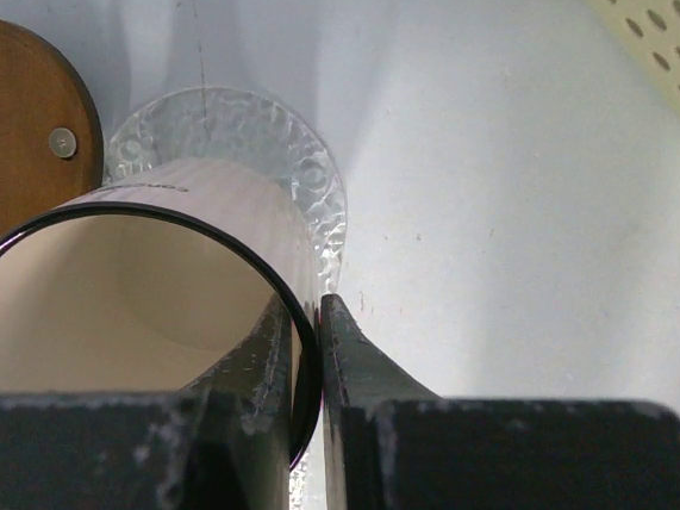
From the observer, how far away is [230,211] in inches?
4.99

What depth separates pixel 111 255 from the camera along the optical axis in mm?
167

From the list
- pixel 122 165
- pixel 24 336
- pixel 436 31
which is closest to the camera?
pixel 24 336

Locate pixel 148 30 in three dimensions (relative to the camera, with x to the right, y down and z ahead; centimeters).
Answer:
(-8.1, -9.5, 21.0)

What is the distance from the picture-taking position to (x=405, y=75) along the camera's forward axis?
0.678 feet

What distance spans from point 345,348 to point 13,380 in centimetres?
9.3

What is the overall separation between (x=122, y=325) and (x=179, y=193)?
0.066 metres

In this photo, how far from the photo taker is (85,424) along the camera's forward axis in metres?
0.032

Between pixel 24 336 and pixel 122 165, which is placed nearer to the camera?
pixel 24 336

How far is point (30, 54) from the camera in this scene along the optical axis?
19.0 cm

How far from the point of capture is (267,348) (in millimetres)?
99

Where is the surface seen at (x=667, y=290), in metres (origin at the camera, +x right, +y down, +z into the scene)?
(0.135, 0.014, 0.219)

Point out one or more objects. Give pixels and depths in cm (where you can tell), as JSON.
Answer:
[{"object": "cream mug", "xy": [122, 302], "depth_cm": 17.1}, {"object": "clear glass tray", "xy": [300, 148]}]

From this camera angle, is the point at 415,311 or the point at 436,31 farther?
the point at 415,311

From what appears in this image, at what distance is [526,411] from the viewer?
0.034m

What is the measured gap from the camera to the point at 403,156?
0.214 meters

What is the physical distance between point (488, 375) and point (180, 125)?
176mm

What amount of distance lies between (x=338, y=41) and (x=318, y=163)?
0.050m
